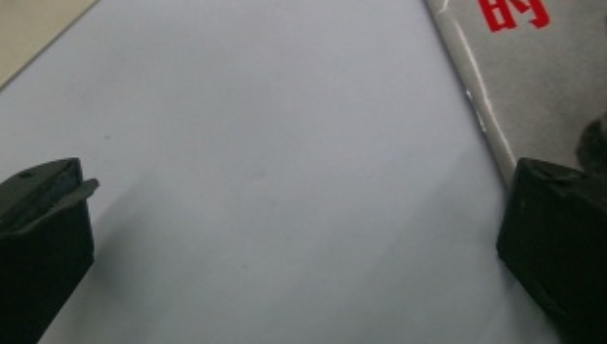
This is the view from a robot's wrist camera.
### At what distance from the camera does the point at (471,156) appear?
Roughly 10.9 cm.

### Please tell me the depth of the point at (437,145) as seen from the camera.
Roughly 11.0 cm.

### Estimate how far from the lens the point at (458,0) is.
Roughly 12.4 cm.

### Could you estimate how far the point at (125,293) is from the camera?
Roughly 9.4 cm.

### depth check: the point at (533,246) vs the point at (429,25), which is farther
The point at (429,25).

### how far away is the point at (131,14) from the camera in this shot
Roughly 12.0 cm.

